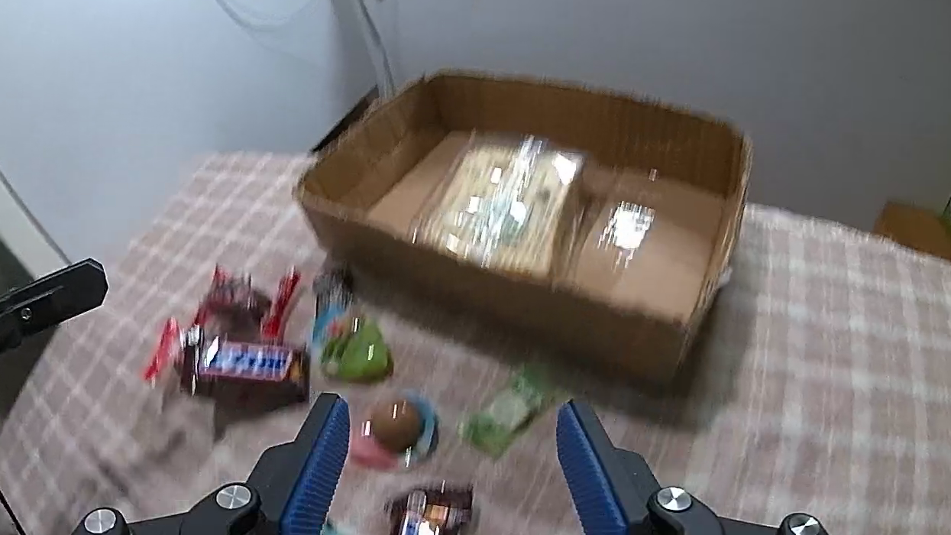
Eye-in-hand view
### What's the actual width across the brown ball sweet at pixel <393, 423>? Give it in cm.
2.8 centimeters.

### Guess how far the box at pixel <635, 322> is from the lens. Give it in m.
0.184 meters.

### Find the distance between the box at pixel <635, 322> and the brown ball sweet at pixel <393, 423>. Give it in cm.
12.4 centimeters.

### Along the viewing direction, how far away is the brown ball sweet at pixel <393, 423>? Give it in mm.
225 millimeters.

